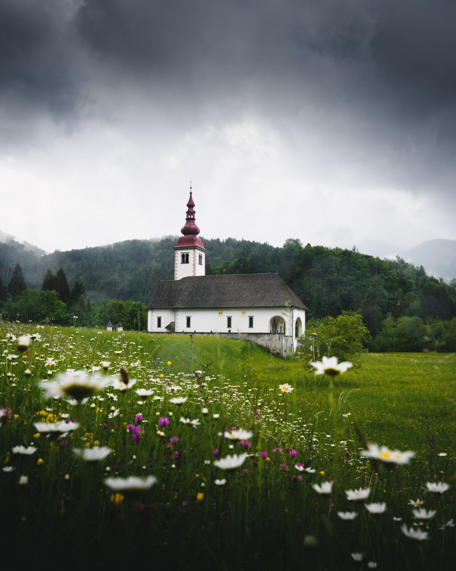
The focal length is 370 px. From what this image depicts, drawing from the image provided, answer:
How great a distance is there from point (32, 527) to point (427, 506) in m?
2.44

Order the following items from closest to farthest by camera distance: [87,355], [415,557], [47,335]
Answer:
[415,557] → [87,355] → [47,335]

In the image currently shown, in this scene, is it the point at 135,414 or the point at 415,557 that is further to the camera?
the point at 135,414

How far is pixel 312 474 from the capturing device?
123 inches

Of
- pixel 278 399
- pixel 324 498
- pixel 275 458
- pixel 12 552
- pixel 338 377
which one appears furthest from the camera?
pixel 338 377

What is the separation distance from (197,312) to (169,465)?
3825cm

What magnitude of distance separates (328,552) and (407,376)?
21707mm

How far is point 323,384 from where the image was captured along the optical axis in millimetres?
17234

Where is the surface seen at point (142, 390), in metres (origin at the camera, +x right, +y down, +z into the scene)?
(-0.50, 0.61, 2.17)

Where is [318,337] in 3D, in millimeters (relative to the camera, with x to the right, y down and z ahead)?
(4096, 2377, 16969)

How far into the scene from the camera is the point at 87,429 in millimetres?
3328

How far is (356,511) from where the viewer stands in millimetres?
2273

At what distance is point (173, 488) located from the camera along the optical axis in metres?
2.54

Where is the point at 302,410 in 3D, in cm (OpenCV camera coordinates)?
(155, 260, 777)

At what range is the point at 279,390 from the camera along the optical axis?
4.02 m

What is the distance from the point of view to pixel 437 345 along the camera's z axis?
3381mm

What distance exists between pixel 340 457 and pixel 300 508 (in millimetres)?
1579

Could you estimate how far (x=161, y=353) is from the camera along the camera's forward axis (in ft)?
48.3

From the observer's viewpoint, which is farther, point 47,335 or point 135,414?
point 47,335

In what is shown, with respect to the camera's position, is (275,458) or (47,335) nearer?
(275,458)

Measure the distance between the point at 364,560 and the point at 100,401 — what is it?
3001mm

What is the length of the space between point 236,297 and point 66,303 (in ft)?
134

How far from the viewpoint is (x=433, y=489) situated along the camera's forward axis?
74.4 inches
